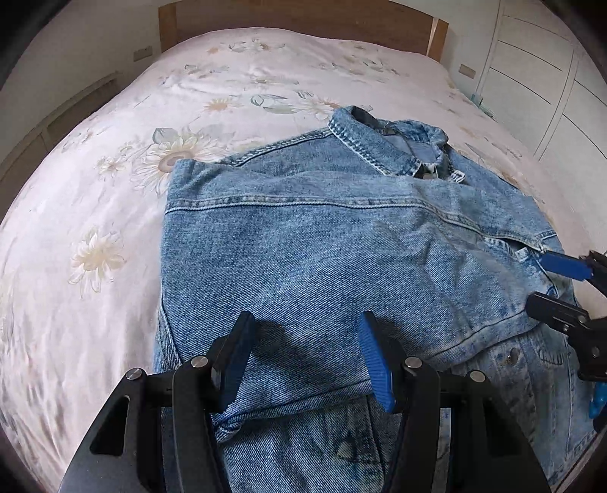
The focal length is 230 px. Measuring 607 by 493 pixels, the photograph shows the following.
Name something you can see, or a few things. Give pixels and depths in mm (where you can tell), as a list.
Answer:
- denim jacket (326,265): 135 mm
- flowered bed (113,212): 174 mm
- wooden headboard (303,19)

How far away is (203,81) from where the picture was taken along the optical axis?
0.45 meters

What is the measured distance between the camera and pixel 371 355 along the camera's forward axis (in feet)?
0.29

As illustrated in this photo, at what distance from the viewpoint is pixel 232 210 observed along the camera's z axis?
16.2cm

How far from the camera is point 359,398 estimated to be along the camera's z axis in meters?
0.10

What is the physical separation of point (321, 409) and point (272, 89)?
523mm

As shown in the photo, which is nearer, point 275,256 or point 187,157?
point 275,256

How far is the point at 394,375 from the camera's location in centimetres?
6.7

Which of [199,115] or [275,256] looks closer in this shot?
[275,256]

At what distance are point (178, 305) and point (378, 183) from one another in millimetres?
181

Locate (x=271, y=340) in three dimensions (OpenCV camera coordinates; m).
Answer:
(-0.018, 0.044, 0.114)

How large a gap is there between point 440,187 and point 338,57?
856 millimetres

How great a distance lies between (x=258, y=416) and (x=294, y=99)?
451 millimetres

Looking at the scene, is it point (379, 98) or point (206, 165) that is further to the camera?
point (379, 98)

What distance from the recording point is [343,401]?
0.338 ft

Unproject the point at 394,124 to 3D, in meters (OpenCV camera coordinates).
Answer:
(0.139, -0.203, 0.304)

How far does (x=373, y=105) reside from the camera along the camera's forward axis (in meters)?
0.38

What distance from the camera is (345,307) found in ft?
0.40
